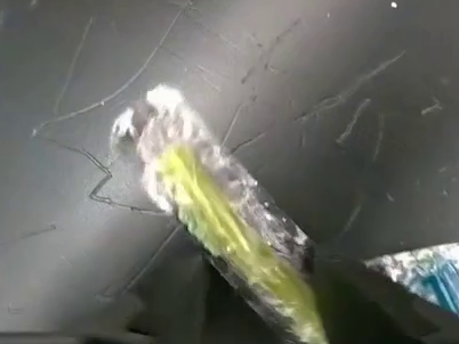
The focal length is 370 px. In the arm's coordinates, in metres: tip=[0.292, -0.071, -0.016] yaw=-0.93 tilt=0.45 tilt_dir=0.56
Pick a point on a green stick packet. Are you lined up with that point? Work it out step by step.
Green stick packet: pixel (232, 237)
Where the gripper would land: (258, 263)
Offset right in the picture: about -0.009 m
Offset up in the picture: about 0.008 m
Picture right, in the arm's axes = (cos(yaw), sin(yaw)) = (cos(-0.93), sin(-0.93)) = (0.598, -0.802)
Picture up, in the arm's axes = (-sin(yaw), cos(yaw)) = (0.802, 0.598)
Move = offset right * picture right + offset up * picture up = -0.009 * (0.598, -0.802) + 0.008 * (0.802, 0.598) = (0.001, 0.012) m
Goal = tip + move = (0.292, -0.071) + (0.001, 0.012) = (0.293, -0.059) m
Distance to move = sqrt(0.001^2 + 0.012^2) = 0.012 m
Lined up (within 0.02 m)? 0.012 < 0.02, so yes
